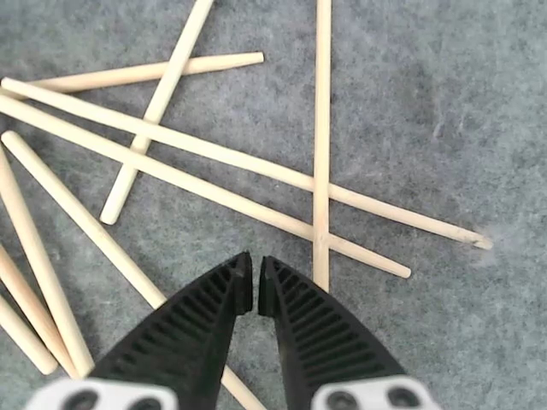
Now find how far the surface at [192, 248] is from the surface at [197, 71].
2.7 inches
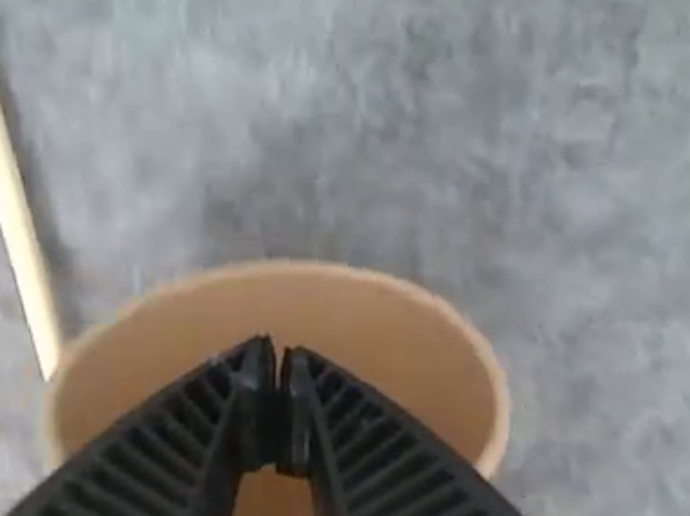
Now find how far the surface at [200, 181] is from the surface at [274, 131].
0.7 inches
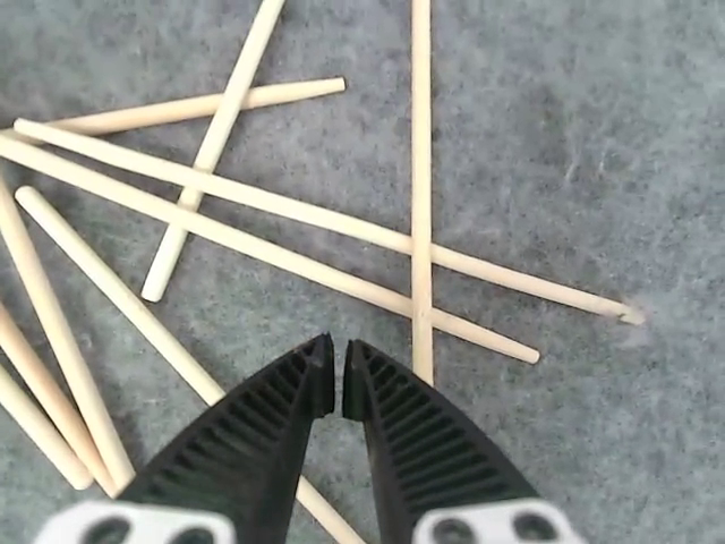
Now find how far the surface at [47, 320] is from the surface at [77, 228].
1.1 inches
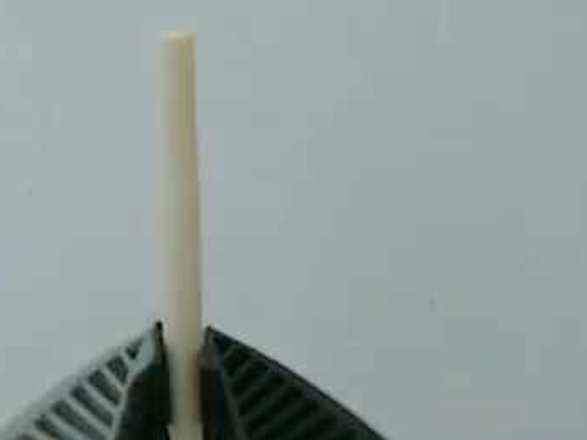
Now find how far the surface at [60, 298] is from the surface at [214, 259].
3.2 inches
